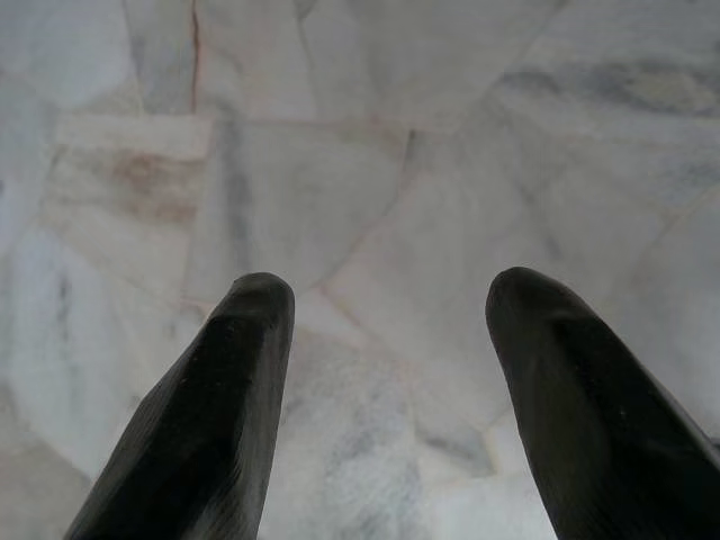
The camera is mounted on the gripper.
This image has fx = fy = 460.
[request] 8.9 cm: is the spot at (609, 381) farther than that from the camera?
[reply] No
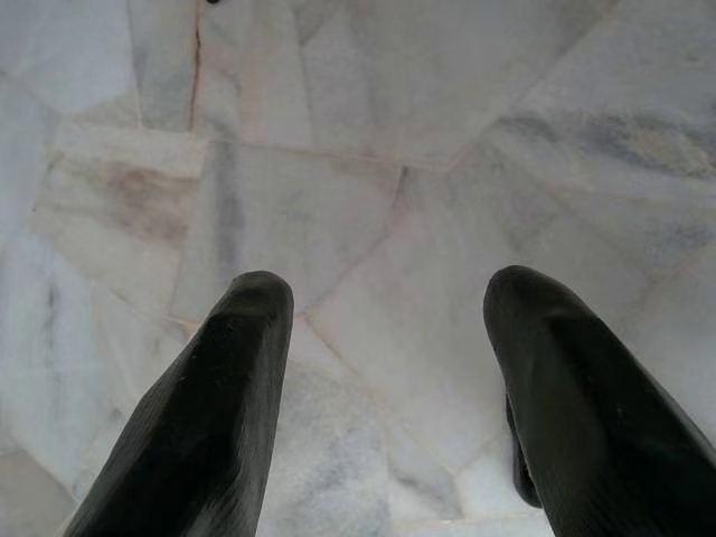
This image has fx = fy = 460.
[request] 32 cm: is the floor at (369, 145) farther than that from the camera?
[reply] Yes
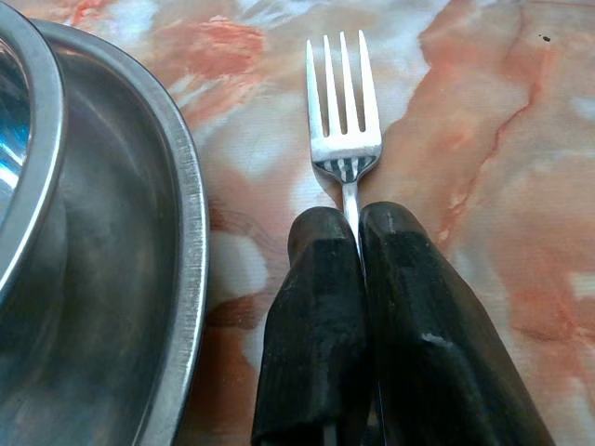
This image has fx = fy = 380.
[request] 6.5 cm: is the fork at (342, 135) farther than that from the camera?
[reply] Yes
